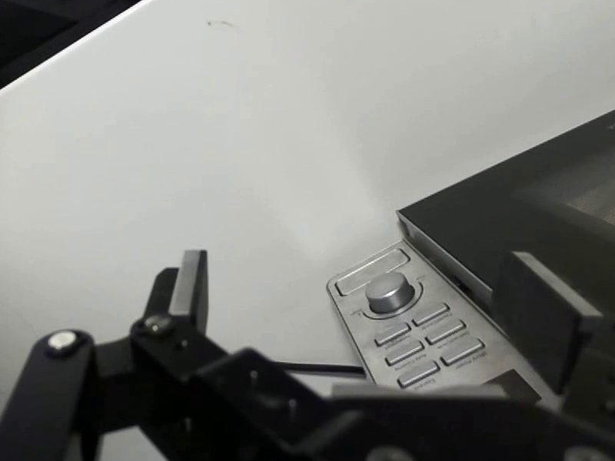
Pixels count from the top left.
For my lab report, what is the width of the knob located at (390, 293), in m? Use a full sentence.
The knob located at (390, 293) is roughly 0.031 metres across.
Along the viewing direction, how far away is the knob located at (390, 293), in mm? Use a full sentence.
The distance between the lens and the knob located at (390, 293) is 359 millimetres.
